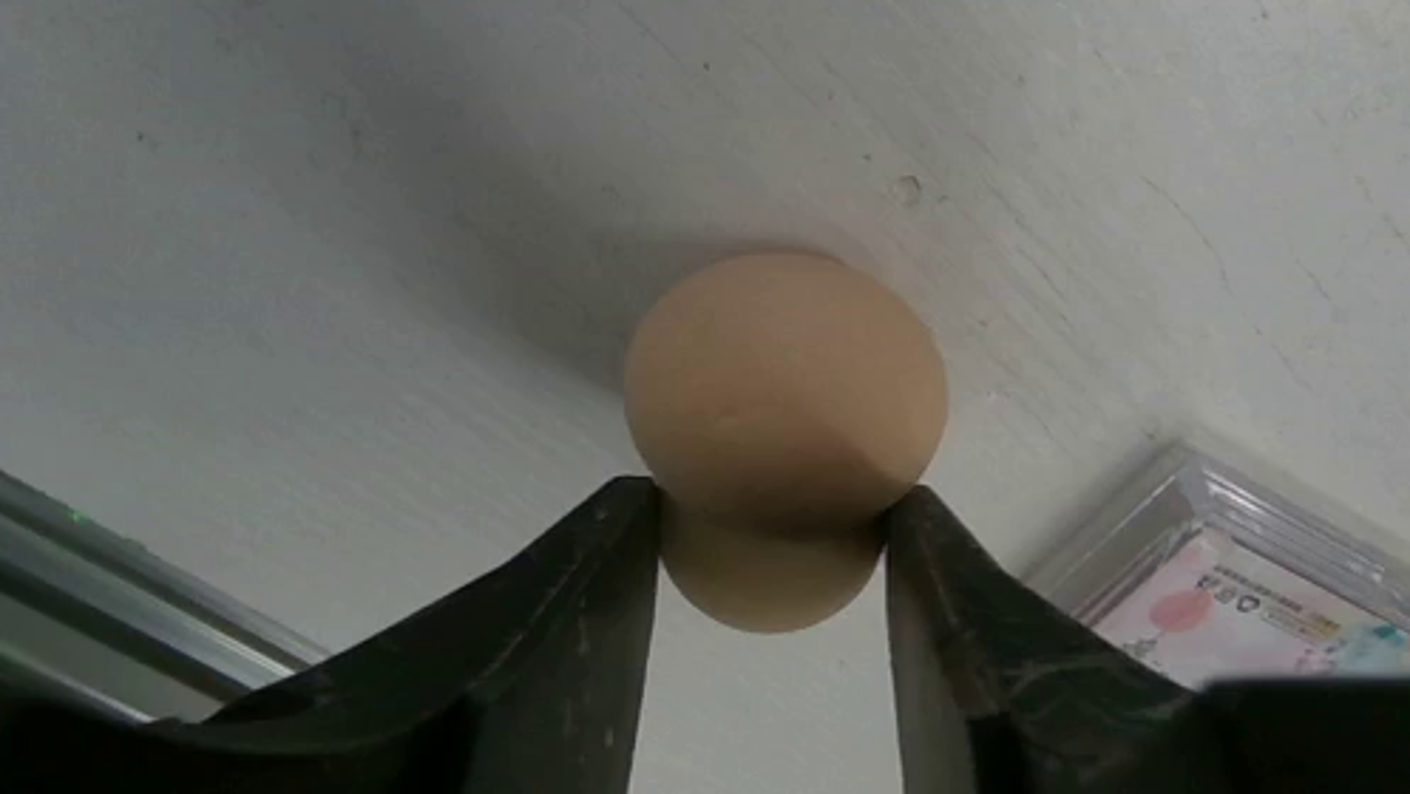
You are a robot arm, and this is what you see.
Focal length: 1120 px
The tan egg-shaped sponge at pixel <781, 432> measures 37 mm across.
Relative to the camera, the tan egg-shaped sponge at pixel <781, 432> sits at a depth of 127 mm.
